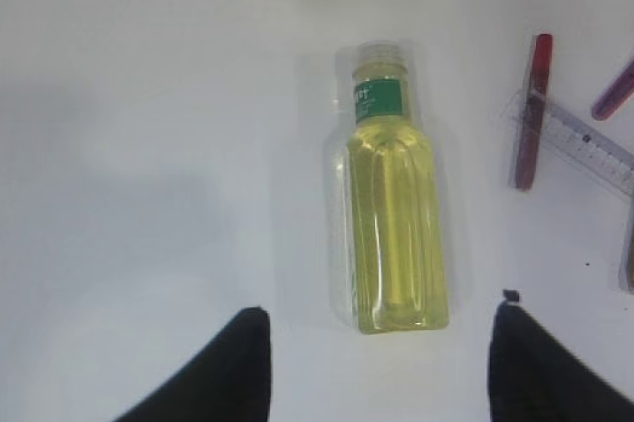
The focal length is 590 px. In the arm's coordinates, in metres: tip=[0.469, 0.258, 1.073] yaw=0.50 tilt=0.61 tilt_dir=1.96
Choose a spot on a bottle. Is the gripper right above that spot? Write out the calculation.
Bottle: at (392, 224)
Spot straight below the gripper: (341, 339)
Offset right in the image ≈ 0.031 m
Offset up in the image ≈ 0.074 m
Image right, in the arm's axes = (cos(yaw), sin(yaw)) = (cos(0.50), sin(0.50)) = (0.878, 0.479)
Image up, in the arm's axes = (-sin(yaw), cos(yaw)) = (-0.479, 0.878)
Move = offset right × image right + offset up × image up = 0.031 × (0.878, 0.479) + 0.074 × (-0.479, 0.878) = (-0.008, 0.080) m
Target = tip + move = (0.469, 0.258) + (-0.008, 0.080) = (0.461, 0.338) m
Distance to move = √((-0.008)² + 0.080²) = 0.080 m
Lined up (within 0.02 m)? 0.080 ≥ 0.02, so no
